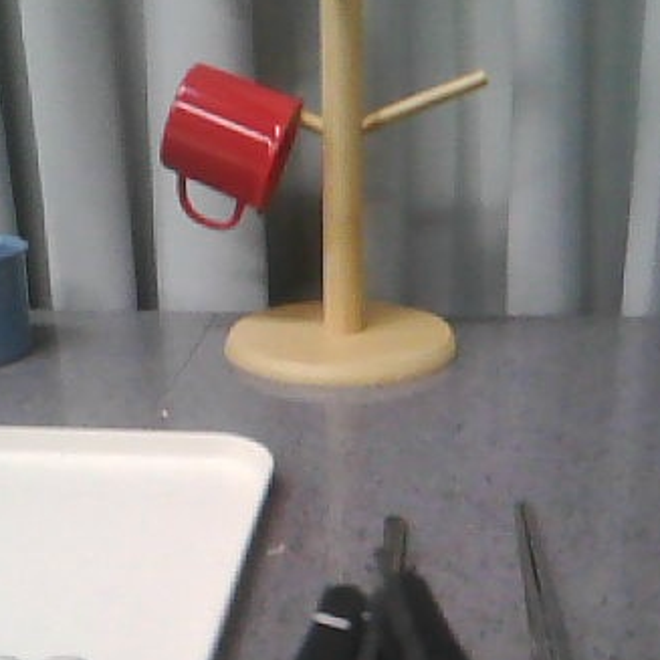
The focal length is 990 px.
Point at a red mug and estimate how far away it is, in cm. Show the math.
Position in the image: (231, 126)
Endpoints: (164, 128), (279, 173)
Size in pixels = sqrt((279 - 164)^2 + (173 - 128)^2) = 123 px
Real size ≈ 7.3 cm
Depth = focal length * real size / size in pixels = 990 * 7.3 / 123 = 58.8 cm
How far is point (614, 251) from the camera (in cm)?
72.0
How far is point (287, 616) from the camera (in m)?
0.36
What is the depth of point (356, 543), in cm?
40.5
